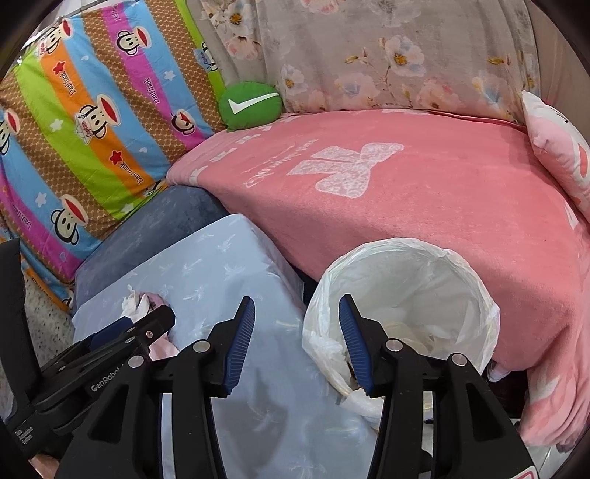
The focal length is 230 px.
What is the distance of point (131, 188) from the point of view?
83.8cm

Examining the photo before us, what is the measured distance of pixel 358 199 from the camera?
391 mm

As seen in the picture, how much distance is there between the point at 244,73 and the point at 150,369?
4.609 feet

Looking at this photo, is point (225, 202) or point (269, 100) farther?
point (269, 100)

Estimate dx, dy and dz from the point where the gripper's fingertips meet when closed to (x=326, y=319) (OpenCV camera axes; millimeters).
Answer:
(36, 54, 147)

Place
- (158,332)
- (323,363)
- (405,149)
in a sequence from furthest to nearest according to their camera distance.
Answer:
(405,149) → (323,363) → (158,332)

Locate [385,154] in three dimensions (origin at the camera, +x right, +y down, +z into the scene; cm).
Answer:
(21.4, -22.6, 48.9)

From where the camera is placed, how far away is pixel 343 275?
1.089 ft

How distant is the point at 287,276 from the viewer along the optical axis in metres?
0.541

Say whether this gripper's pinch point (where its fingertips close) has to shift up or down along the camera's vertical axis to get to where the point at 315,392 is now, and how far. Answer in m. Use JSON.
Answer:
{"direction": "down", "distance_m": 0.129}

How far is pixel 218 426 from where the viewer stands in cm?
21.0

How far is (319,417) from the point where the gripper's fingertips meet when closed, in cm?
16.8

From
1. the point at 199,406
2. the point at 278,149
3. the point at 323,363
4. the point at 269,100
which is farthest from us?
the point at 269,100

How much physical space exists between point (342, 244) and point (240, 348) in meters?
0.355

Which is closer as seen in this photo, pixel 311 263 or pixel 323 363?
pixel 323 363

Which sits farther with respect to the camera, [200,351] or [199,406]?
[200,351]

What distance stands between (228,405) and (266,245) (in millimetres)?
338

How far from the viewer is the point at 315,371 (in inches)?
9.52

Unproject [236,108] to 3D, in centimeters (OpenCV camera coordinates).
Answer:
(-32.2, -75.4, 103.6)

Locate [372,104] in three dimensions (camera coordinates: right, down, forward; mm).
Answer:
(325, -616, 803)

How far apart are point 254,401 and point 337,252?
0.309 metres

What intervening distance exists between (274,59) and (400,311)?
1.193 m

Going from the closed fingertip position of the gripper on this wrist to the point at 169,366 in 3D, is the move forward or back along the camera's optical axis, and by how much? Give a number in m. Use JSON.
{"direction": "back", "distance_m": 0.058}

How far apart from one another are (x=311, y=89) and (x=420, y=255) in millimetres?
987

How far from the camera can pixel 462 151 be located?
0.415 metres

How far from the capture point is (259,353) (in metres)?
0.280

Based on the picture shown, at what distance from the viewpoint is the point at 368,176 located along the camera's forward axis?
43.6cm
